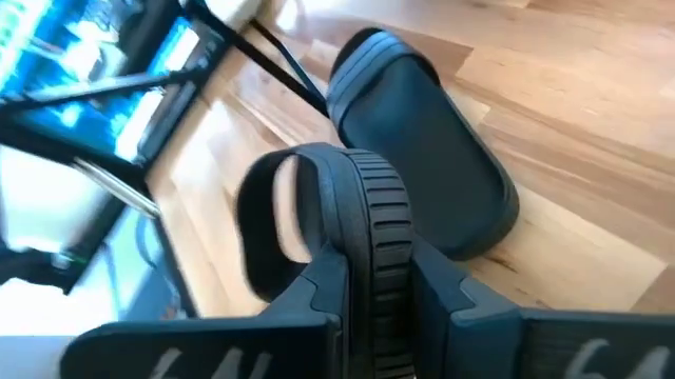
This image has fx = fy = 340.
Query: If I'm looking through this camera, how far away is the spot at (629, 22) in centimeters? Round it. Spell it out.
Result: twenty-three centimetres
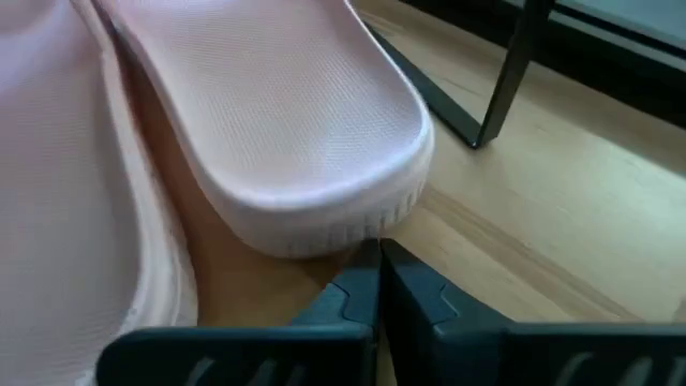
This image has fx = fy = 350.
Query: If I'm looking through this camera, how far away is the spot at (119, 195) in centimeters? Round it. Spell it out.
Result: eleven centimetres
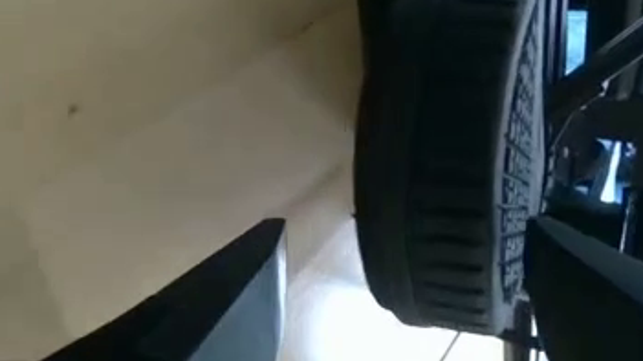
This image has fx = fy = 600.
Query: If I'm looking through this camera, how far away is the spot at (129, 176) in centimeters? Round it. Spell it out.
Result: fourteen centimetres
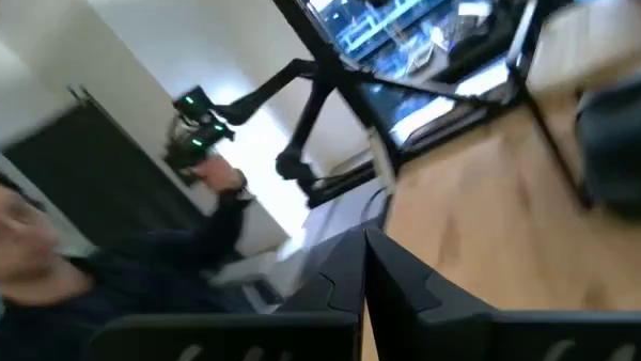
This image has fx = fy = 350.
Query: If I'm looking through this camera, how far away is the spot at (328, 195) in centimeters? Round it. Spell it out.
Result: ninety-four centimetres
